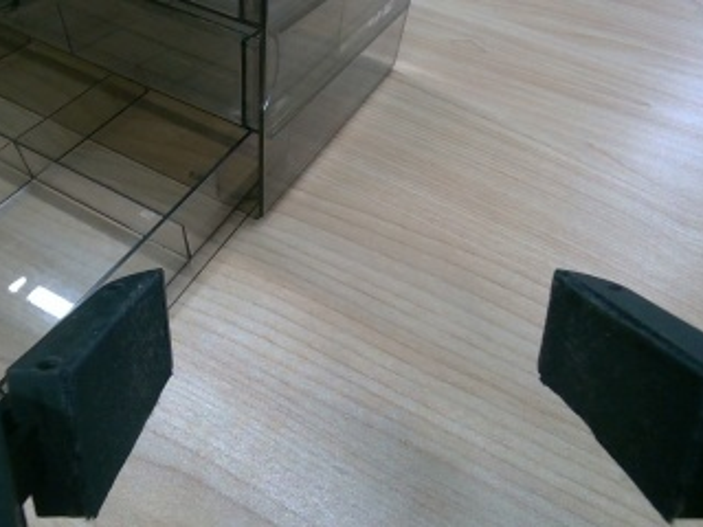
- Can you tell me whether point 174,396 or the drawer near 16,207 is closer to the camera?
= point 174,396
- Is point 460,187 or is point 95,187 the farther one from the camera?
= point 460,187
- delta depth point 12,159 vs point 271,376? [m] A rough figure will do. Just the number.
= 0.04
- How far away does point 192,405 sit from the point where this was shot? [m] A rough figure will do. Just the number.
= 0.13
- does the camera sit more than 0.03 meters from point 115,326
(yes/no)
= Yes
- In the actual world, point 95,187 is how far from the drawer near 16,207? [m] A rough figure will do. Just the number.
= 0.03
